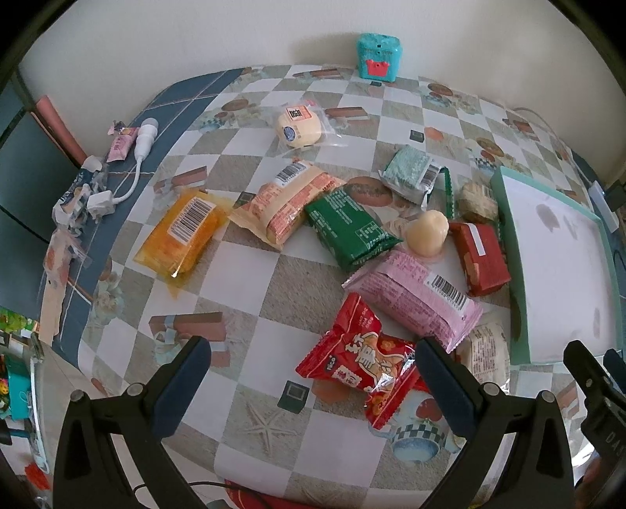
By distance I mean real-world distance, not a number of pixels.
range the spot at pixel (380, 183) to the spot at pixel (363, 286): 131 millimeters
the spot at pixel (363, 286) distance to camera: 182 millimeters
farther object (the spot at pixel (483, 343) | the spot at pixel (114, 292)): the spot at pixel (114, 292)
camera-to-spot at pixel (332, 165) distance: 261 millimeters
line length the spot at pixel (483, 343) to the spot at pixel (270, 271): 203 millimeters
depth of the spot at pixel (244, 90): 361 millimeters
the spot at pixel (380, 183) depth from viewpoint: 247 millimeters
